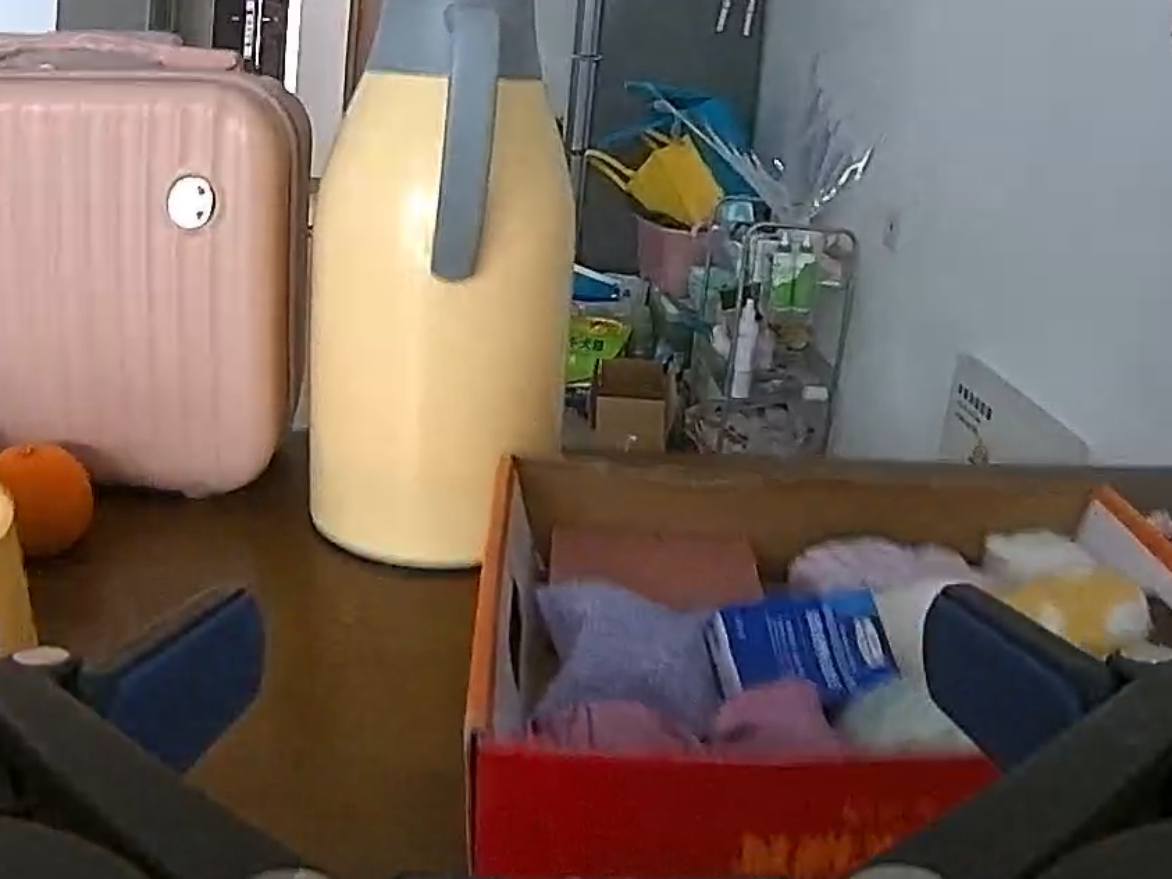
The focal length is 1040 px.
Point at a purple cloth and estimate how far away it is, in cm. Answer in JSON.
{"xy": [622, 647], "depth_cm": 39.3}
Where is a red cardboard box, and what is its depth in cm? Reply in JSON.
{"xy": [545, 810], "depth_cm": 29.8}
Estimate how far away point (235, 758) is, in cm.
36.3
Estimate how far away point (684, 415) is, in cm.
247.7
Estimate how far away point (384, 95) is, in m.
0.485
